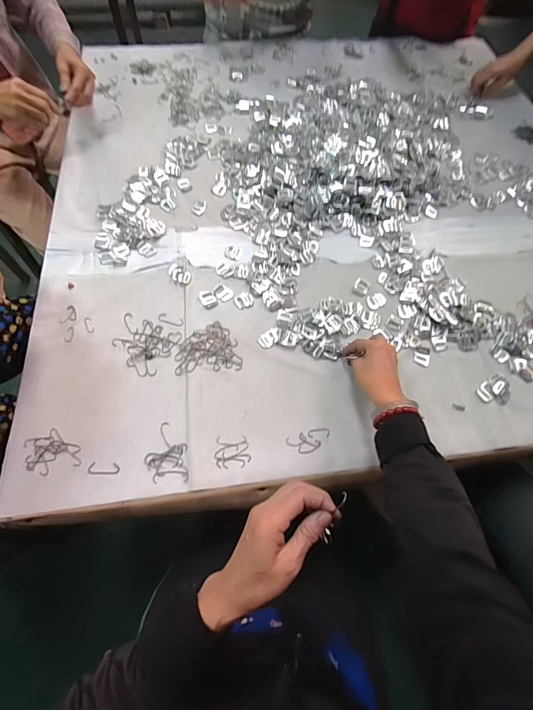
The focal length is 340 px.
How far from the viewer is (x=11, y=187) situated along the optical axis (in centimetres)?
89.4

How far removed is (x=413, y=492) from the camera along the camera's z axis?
37.2 cm

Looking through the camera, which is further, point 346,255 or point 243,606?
point 346,255

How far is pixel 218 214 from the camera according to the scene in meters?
0.717

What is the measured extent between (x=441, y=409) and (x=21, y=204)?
111.0 cm

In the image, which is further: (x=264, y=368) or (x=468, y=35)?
(x=468, y=35)

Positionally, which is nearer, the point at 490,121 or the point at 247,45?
the point at 490,121

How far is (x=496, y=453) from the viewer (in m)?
0.526

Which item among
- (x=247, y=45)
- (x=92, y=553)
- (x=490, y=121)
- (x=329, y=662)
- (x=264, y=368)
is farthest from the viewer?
(x=92, y=553)

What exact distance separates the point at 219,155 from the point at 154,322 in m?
0.470

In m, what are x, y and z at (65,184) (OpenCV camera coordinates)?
(-0.443, -0.375, 0.752)

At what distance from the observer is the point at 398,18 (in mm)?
1079

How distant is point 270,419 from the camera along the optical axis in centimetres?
52.5

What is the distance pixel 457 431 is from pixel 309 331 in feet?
0.917

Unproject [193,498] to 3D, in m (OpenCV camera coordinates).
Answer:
(-0.101, 0.200, 0.475)

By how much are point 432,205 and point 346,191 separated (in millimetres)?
201

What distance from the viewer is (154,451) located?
49.4 cm

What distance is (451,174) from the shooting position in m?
0.807

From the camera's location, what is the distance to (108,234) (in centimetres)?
67.2

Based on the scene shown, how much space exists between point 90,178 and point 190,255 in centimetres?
32.2

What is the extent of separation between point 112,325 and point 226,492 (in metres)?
0.337

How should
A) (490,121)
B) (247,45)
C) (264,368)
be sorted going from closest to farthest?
(264,368) < (490,121) < (247,45)

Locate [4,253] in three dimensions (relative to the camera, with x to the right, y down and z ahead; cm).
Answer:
(-107.8, -41.9, 140.7)
